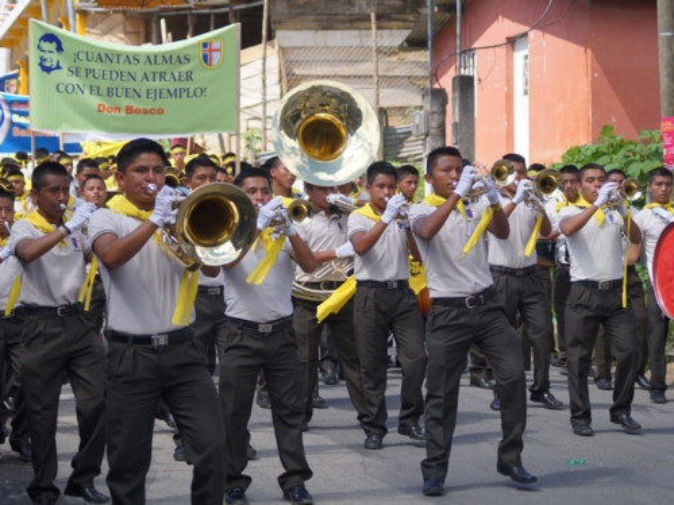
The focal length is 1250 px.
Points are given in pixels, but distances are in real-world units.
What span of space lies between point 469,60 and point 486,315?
17.5 m

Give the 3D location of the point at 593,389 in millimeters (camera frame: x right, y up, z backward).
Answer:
(2540, -1357, -12412)

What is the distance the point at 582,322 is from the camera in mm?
10271

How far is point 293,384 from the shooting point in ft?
25.5

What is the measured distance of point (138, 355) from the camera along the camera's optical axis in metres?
6.27

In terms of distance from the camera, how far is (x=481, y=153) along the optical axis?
82.4ft

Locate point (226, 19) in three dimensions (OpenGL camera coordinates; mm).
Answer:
(-2993, 6296, -33743)

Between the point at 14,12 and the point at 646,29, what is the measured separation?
1064 inches

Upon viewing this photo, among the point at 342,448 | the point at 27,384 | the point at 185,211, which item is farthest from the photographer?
the point at 342,448

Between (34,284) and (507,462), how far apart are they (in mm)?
3224

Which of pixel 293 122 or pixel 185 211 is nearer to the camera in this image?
pixel 185 211

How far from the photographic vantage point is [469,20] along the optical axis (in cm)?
2501

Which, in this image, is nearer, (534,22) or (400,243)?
(400,243)

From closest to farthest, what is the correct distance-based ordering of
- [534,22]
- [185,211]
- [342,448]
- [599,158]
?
[185,211] → [342,448] → [599,158] → [534,22]

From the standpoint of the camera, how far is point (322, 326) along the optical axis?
33.4 feet

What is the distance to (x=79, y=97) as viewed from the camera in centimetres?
1347

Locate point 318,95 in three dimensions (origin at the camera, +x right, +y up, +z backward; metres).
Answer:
(-0.15, 1.23, -9.79)

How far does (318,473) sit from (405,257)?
2.11 metres

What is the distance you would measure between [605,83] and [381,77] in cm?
1105

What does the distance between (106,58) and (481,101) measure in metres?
12.5

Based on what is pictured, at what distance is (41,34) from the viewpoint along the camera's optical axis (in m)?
13.6

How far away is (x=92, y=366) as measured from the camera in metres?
7.61

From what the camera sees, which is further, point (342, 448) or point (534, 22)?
point (534, 22)
